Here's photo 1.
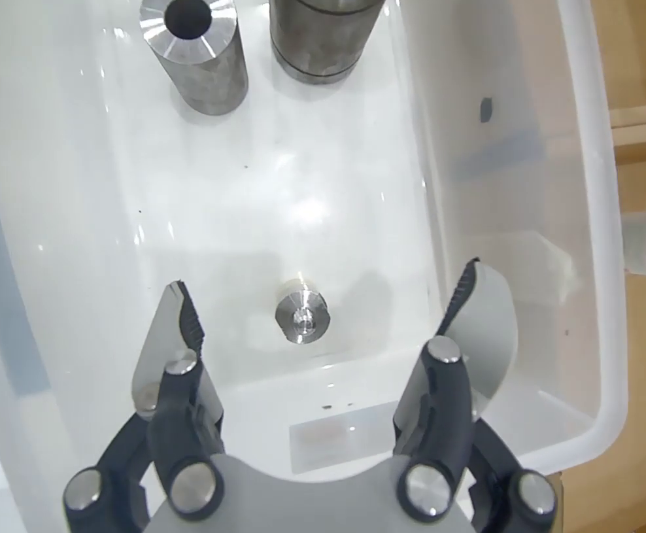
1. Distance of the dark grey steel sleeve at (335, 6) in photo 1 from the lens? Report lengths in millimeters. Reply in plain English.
Close to 111 mm.
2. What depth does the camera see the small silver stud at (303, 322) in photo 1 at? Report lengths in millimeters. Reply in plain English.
Close to 171 mm.
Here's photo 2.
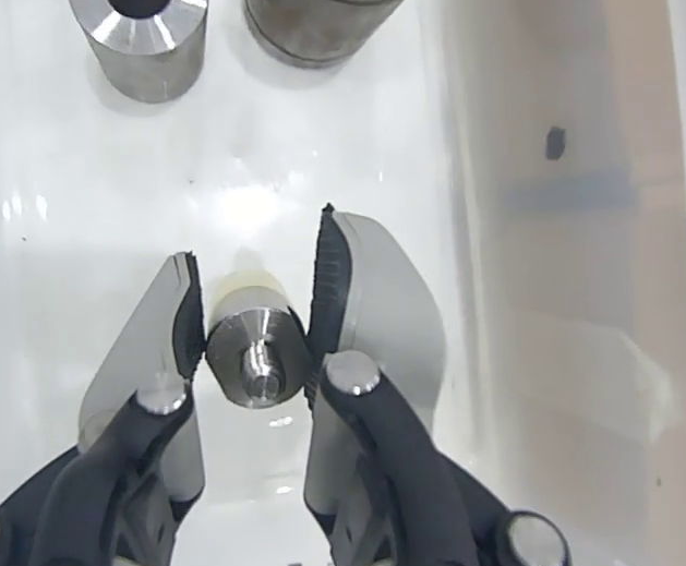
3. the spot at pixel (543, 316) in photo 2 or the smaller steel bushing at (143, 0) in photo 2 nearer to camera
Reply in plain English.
The smaller steel bushing at (143, 0) in photo 2.
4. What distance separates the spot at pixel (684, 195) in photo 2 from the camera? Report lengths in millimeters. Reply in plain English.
About 123 mm.
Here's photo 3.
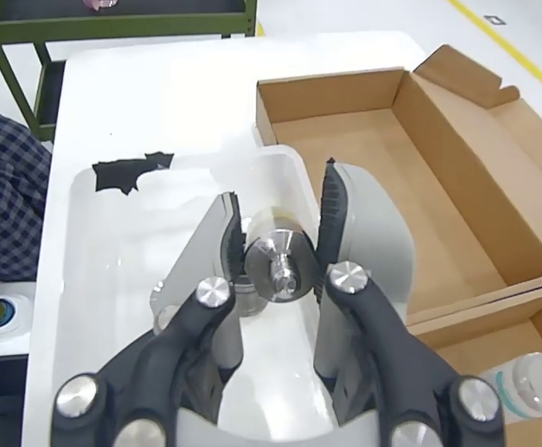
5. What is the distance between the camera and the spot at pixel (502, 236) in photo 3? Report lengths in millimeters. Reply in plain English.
368 mm from the camera.
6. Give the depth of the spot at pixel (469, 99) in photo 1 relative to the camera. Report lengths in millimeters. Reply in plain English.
The depth is 138 mm.
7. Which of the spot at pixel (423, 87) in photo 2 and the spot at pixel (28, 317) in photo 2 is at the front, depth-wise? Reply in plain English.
The spot at pixel (28, 317) in photo 2, by the look of it.
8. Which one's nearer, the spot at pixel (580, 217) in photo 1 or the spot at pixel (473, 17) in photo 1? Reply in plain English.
Looks like the spot at pixel (580, 217) in photo 1.
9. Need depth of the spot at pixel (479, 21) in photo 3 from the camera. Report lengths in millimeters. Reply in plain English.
It's roughly 2039 mm from the lens.
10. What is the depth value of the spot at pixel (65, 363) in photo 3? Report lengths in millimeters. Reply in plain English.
It's roughly 263 mm from the lens.
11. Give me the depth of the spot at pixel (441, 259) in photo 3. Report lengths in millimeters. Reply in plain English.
Close to 385 mm.
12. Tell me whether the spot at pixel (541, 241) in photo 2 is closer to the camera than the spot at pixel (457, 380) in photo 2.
Yes
